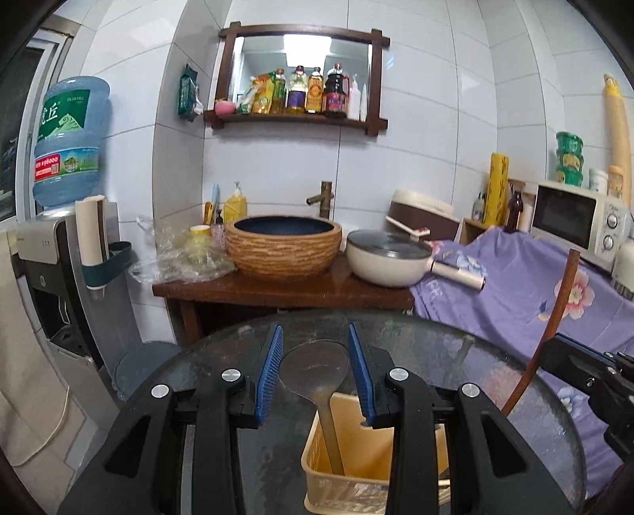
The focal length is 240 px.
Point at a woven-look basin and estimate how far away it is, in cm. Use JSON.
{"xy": [283, 248], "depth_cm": 64.0}
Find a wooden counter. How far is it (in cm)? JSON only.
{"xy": [277, 289], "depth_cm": 67.0}
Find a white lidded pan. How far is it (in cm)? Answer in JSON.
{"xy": [390, 256], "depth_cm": 65.4}
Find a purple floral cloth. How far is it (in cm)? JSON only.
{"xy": [515, 285], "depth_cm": 63.7}
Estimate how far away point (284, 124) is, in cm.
89.8
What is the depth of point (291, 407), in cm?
31.8
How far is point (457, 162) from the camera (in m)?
0.99
